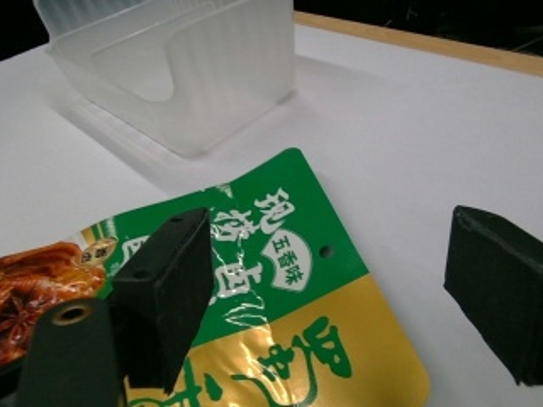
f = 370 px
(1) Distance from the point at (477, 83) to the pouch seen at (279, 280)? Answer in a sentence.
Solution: The distance is about 24.1 cm.
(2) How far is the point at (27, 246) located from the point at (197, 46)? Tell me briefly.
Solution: Estimated: 17.1 cm.
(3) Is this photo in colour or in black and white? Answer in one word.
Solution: Colour
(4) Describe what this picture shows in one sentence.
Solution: A green and yellow food packet lies on a white surface near a translucent plastic container, with black gripper fingers at the left and right.
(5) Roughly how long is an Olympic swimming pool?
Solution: 50 metres
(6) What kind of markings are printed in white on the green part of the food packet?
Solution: White Chinese characters are printed on the green part.
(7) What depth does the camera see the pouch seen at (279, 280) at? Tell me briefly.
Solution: Roughly 18.3 cm from the viewpoint.
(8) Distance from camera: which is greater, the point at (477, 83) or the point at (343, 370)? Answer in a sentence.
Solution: The point at (477, 83) is further.
